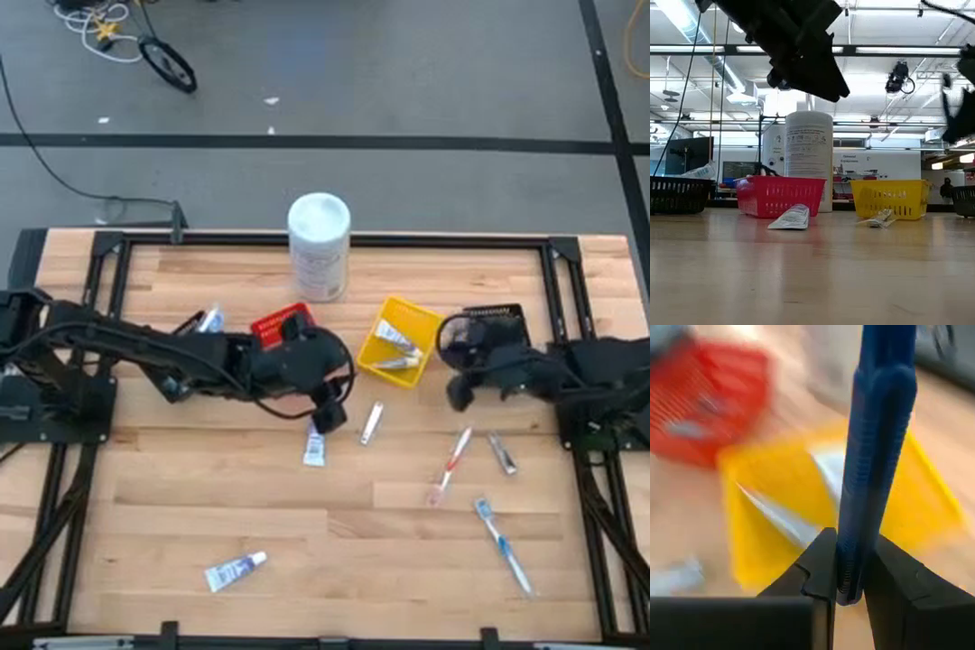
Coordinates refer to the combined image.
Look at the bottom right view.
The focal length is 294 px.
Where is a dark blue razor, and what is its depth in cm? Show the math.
Location: (874, 442)
Endpoints: (845, 461), (895, 466)
Apparent span = √((895 − 845)² + (466 − 461)²) = 50 px
Physical span ≈ 1.1 cm
Depth = focal length × physical span ÷ apparent span = 294 × 1.1 ÷ 50 = 6.5 cm
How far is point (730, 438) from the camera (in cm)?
30.3
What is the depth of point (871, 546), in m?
0.084
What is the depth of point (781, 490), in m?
0.270
